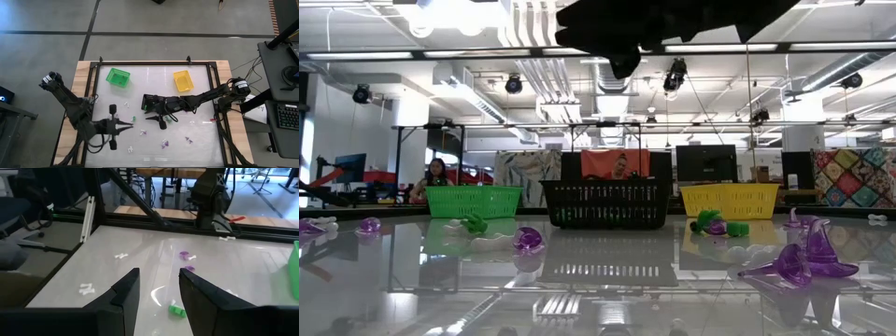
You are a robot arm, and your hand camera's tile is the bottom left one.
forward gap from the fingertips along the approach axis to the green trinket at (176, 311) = 122 mm
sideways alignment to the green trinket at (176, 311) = 40 mm right
